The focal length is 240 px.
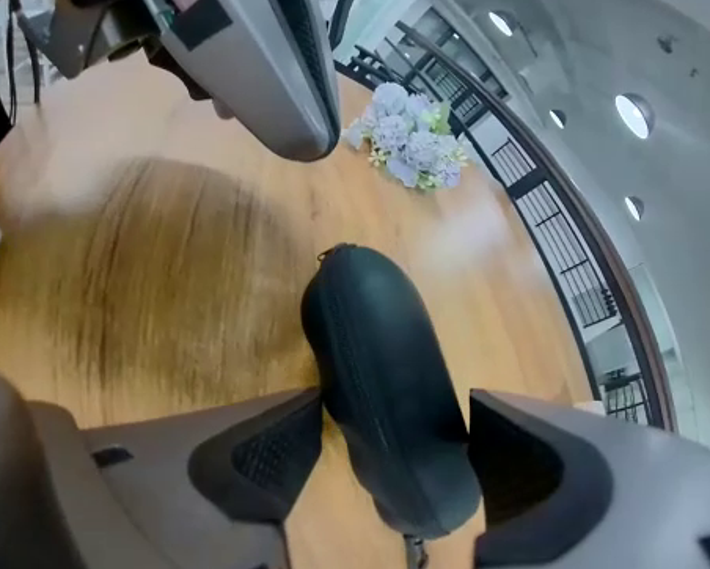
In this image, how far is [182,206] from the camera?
0.438 ft

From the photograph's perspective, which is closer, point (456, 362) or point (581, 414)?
point (581, 414)

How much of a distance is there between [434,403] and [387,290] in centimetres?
5.6

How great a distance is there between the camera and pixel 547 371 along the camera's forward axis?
314 millimetres

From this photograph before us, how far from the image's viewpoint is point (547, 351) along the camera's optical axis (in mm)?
343

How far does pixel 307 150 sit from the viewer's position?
0.312 ft

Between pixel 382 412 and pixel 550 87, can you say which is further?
pixel 550 87

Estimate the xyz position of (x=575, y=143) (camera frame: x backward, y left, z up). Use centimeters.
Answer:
(-339.3, -479.1, 313.0)

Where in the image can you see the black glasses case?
[377,367]

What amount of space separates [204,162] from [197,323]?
0.384 ft

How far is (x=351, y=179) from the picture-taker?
0.775 feet

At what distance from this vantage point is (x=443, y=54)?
1117 mm

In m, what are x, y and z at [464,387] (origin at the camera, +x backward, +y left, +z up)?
(-0.198, -0.100, -0.098)

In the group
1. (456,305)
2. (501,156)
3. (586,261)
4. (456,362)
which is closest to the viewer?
(456,362)

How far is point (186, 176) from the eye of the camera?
0.460 feet

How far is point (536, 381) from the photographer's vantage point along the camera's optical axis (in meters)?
0.280

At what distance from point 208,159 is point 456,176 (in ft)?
0.872

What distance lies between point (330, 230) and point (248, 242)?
0.222 feet
